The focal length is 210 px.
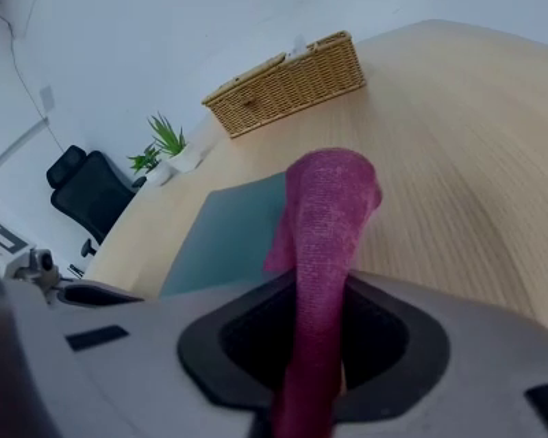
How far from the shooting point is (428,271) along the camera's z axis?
0.350ft

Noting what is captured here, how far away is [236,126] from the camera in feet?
1.301

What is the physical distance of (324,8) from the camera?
1.550ft

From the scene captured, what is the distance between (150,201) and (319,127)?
404 millimetres

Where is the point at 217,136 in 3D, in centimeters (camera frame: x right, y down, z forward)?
(-15.2, -20.4, 50.0)

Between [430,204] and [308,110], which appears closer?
[430,204]

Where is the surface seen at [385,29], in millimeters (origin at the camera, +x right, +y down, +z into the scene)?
(380, -672, 462)

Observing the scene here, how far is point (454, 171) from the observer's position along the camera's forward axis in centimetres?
12.2

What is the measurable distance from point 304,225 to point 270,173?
174 millimetres

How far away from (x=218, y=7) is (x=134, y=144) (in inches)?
41.30

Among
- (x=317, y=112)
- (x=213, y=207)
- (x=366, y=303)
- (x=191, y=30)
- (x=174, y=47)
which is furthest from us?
(x=174, y=47)

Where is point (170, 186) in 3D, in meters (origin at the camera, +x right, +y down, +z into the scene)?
(-0.226, -0.061, 0.438)

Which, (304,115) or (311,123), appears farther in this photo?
(304,115)

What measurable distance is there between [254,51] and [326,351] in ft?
3.062

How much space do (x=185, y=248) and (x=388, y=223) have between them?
0.216 metres

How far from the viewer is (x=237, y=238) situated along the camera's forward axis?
20.4 centimetres

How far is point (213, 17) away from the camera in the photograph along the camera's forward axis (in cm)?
57.9

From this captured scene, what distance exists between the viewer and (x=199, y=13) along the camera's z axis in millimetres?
572

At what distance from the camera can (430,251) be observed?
11.1cm

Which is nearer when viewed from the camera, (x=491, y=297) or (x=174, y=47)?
(x=491, y=297)

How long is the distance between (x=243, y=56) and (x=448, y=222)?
36.38 inches

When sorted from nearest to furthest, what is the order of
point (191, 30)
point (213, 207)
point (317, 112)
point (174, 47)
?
point (213, 207) → point (317, 112) → point (191, 30) → point (174, 47)

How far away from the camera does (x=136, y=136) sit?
1193mm
